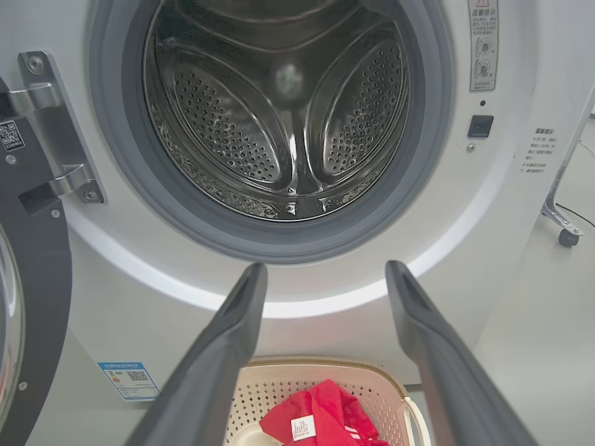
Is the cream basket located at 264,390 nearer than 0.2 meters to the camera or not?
No
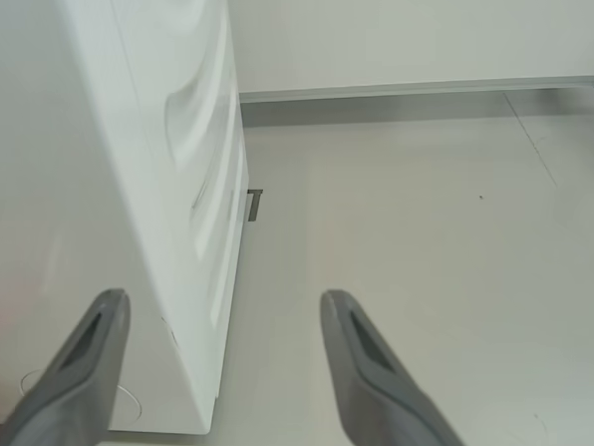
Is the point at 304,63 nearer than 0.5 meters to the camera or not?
No
